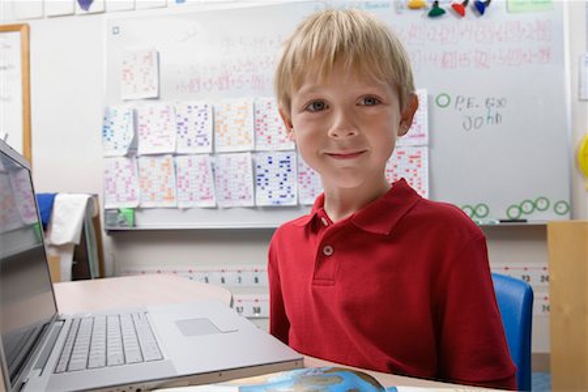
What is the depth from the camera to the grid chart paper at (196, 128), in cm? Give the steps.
Edge pixels: (194, 102), (194, 154)
True size across the view ≈ 23.9 cm
Apparent size = 154 - 102 = 52 px
Focal length ≈ 510 px
Distance from the camera = focal length * true size / apparent size = 510 * 23.9 / 52 = 234.4 cm
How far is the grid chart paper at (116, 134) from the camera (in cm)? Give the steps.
Edge pixels: (118, 105), (118, 156)
True size across the view ≈ 24.1 cm
Apparent size = 156 - 105 = 51 px
Distance from the camera = focal length * true size / apparent size = 510 * 24.1 / 51 = 241.0 cm
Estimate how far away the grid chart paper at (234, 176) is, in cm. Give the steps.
Edge pixels: (233, 153), (233, 207)
True size across the view ≈ 24.9 cm
Apparent size = 207 - 153 = 54 px
Distance from the camera = focal length * true size / apparent size = 510 * 24.9 / 54 = 235.2 cm
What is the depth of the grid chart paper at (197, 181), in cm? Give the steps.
Edge pixels: (195, 154), (195, 208)
True size across the view ≈ 24.7 cm
Apparent size = 208 - 154 = 54 px
Distance from the camera = focal length * true size / apparent size = 510 * 24.7 / 54 = 233.3 cm
